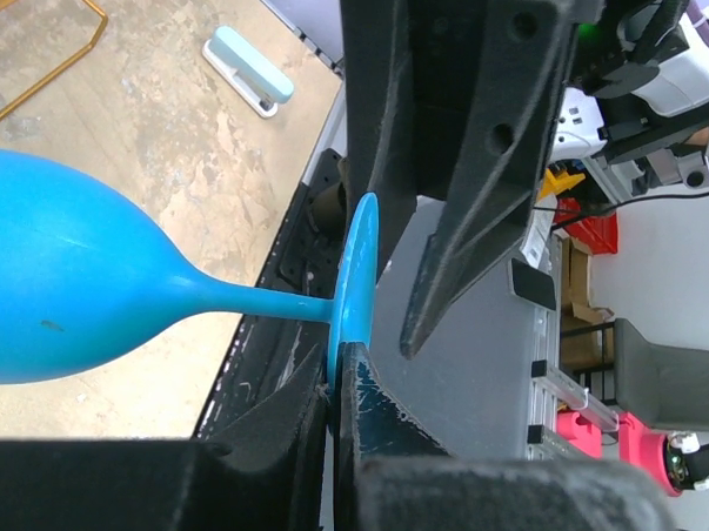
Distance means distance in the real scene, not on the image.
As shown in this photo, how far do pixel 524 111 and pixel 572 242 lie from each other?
293.6 centimetres

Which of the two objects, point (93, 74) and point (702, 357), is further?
point (702, 357)

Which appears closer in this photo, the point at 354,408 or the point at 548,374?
the point at 354,408

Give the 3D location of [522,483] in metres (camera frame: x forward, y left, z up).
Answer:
(0.032, -0.011, -0.014)

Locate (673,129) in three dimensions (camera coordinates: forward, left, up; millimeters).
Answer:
(444, -288, 122)

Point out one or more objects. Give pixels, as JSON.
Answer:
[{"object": "opaque bright blue wine glass", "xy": [17, 281]}]

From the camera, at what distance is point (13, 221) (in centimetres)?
11.6

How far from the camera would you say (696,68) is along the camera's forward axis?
1.184 feet

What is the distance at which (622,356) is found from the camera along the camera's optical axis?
6.827 ft

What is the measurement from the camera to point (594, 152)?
487 millimetres

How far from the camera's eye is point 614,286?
2.707 meters

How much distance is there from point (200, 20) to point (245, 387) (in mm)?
417

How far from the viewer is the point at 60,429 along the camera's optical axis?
386 mm

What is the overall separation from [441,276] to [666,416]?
93.60 inches

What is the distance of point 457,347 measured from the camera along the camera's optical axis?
722 millimetres

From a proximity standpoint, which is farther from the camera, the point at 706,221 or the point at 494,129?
the point at 706,221

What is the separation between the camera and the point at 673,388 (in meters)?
2.138

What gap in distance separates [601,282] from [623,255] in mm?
197
